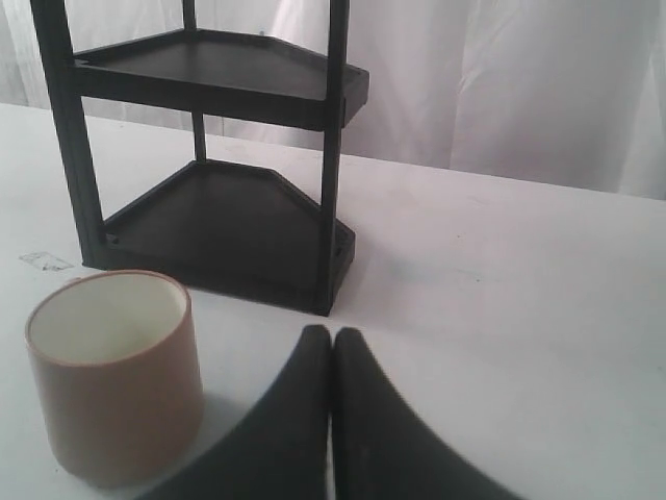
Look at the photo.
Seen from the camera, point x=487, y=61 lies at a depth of 75 centimeters.
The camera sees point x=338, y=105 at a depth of 34 centimeters.
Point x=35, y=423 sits 32 centimeters from the camera.
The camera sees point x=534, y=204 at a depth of 62 centimeters.
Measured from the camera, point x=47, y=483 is 28 centimeters away.
